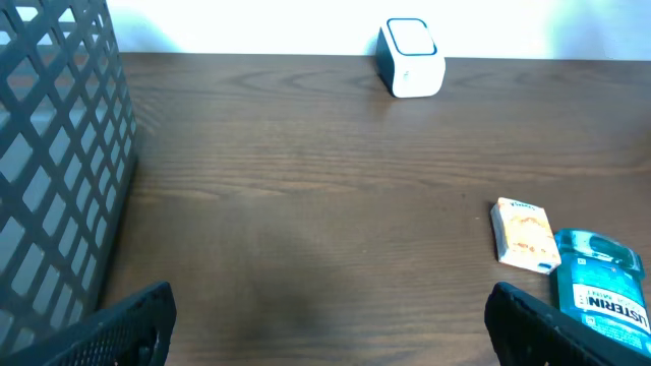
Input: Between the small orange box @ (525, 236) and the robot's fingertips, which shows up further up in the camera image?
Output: In the camera image, the small orange box @ (525, 236) appears further up.
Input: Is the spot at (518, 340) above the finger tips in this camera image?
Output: No.
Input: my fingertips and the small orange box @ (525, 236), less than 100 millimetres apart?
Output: no
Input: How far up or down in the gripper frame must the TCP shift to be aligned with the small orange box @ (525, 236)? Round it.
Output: Go 12 centimetres down.
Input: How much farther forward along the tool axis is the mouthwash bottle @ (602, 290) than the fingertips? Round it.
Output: I'd say 15 centimetres.
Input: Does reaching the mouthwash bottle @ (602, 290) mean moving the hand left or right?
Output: My answer: right.
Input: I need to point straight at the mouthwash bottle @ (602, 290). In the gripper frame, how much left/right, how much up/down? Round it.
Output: It's 24 centimetres right and 14 centimetres down.
